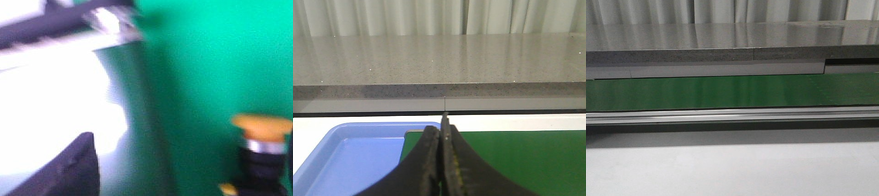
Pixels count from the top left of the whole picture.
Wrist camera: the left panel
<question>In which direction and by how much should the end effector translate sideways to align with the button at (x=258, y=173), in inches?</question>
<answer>Right 1.3 in.</answer>
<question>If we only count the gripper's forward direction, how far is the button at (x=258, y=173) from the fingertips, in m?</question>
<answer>Approx. 0.077 m.</answer>
